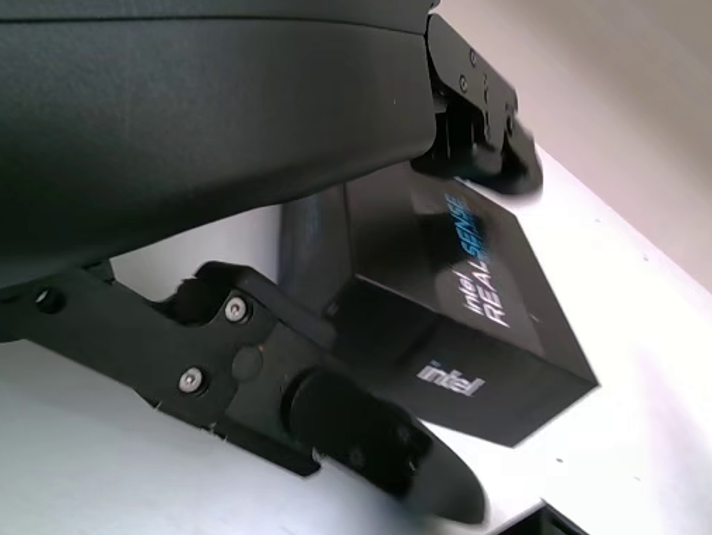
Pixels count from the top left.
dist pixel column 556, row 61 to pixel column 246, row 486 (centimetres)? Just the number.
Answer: 34.3
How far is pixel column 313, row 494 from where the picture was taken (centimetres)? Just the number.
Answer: 10.4
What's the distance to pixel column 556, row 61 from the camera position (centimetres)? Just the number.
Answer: 35.3
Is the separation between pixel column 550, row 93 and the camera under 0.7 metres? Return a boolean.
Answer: true
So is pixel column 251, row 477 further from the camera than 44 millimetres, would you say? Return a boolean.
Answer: true
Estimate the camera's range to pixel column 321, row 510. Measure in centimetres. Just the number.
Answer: 10.3
